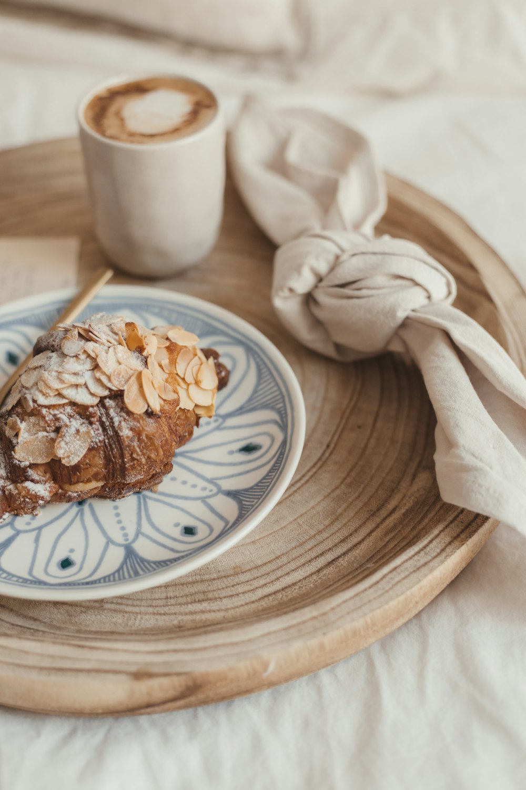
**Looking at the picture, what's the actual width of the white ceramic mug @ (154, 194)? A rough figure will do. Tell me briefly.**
The span of the white ceramic mug @ (154, 194) from edge to edge is 73 millimetres.

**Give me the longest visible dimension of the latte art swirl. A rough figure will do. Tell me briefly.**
The estimate for the length of the latte art swirl is 72 millimetres.

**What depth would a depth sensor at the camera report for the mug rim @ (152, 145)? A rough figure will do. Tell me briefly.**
Seen from the camera, the mug rim @ (152, 145) lies at a depth of 576 millimetres.

